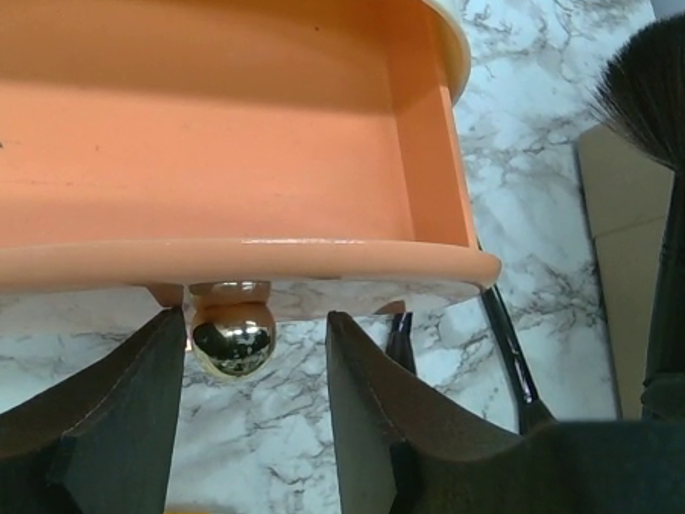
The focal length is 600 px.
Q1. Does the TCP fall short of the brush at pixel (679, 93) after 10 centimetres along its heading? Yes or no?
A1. No

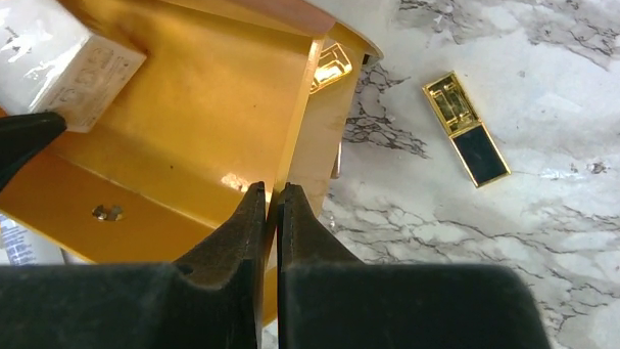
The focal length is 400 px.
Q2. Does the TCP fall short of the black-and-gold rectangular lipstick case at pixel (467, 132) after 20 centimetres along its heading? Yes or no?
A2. No

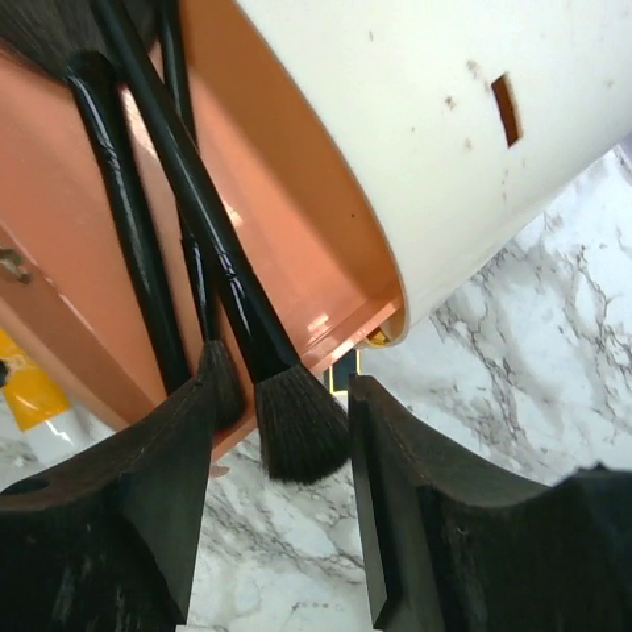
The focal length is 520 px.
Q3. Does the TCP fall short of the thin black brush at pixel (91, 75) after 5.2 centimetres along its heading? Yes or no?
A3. Yes

